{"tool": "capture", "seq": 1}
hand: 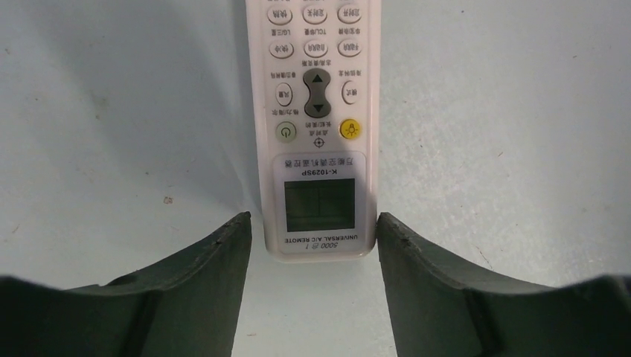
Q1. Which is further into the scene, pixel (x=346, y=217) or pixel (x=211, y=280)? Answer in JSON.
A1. {"result": "pixel (x=346, y=217)"}

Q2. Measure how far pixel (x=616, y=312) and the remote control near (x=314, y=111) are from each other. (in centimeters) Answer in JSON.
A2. {"result_cm": 10.0}

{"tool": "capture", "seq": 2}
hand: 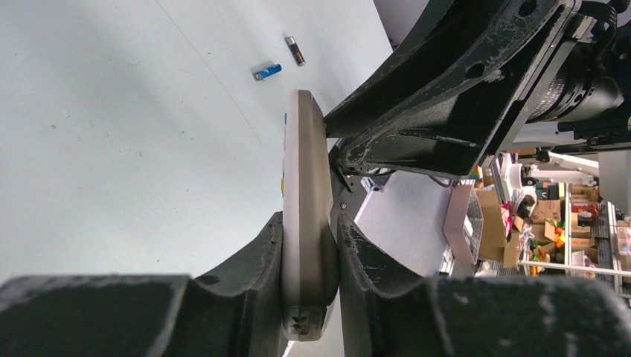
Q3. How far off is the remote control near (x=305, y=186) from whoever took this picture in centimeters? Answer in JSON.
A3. {"result_cm": 13.2}

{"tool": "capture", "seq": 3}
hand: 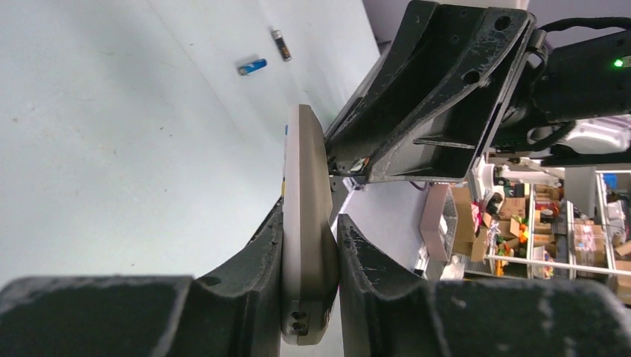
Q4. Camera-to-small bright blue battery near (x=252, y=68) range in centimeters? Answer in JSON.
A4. {"result_cm": 39.6}

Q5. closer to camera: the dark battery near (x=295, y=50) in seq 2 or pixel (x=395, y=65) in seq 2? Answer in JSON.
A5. {"result": "pixel (x=395, y=65) in seq 2"}

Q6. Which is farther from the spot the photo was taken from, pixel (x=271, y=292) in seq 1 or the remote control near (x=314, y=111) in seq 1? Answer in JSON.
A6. {"result": "pixel (x=271, y=292) in seq 1"}

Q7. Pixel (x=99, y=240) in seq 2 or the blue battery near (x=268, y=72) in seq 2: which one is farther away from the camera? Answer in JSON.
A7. {"result": "blue battery near (x=268, y=72) in seq 2"}

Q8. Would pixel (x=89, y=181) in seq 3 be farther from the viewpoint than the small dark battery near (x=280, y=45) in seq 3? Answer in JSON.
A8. {"result": false}

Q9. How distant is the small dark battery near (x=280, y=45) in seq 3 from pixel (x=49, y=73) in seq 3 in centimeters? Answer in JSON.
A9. {"result_cm": 27.2}

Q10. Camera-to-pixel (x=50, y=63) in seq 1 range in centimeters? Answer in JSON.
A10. {"result_cm": 13.3}

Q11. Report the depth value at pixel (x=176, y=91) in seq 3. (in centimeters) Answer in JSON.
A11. {"result_cm": 32.5}

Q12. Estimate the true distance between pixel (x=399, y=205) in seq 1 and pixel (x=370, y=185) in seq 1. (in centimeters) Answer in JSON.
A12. {"result_cm": 3.5}

